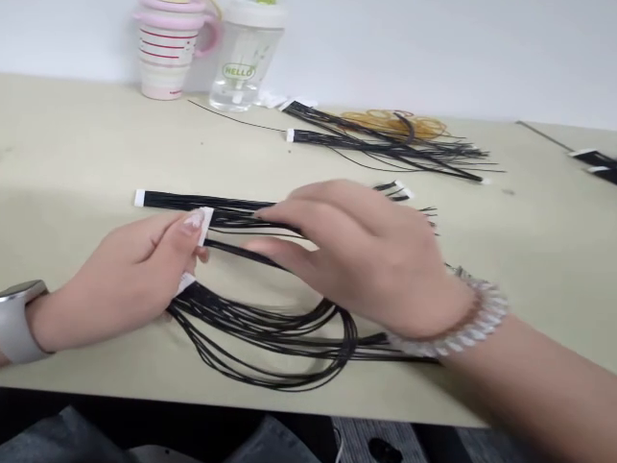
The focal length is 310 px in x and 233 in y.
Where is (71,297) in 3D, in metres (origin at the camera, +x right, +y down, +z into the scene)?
(-0.114, 0.048, 0.133)

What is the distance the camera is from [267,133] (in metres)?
0.475

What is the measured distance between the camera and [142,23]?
362mm

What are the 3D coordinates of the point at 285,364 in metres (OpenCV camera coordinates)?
(-0.017, 0.117, 0.231)

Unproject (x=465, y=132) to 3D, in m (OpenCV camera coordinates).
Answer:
(0.248, -0.228, 0.677)

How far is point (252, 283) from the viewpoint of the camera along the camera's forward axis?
0.262 m

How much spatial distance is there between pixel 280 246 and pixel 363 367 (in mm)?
134

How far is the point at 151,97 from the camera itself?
0.461 metres

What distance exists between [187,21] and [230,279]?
45.7 centimetres

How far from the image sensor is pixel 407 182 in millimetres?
467

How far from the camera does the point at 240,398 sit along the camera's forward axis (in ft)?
0.715

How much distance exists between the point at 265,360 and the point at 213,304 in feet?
0.229

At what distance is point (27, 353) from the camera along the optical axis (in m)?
0.126

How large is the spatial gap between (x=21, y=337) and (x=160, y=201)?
0.199 m

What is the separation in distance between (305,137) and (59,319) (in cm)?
45.0

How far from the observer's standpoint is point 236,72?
0.440m

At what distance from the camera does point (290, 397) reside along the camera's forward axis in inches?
9.17
